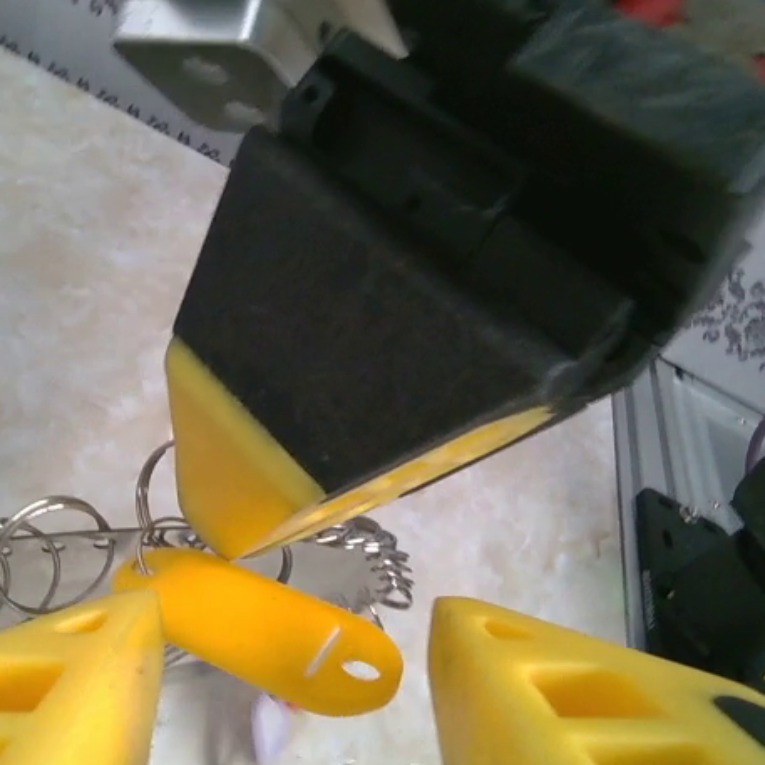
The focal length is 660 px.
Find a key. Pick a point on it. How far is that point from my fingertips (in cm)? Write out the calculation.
Where the fingertips would meet: pixel (297, 625), depth ≈ 9.4 cm
Key: pixel (272, 625), depth ≈ 10.5 cm
Forward = object depth - fingertip depth = 10.5 - 9.4 = 1.1 cm
Right of the fingertips ≈ -0.4 cm
Down from the fingertips ≈ 0.4 cm
Total distance = √(forward² + right² + down²) = √(1.1² + (-0.4)² + 0.4²) = 1.2 cm
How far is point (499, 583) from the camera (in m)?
0.365
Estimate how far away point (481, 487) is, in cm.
41.5
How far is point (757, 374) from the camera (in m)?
0.608
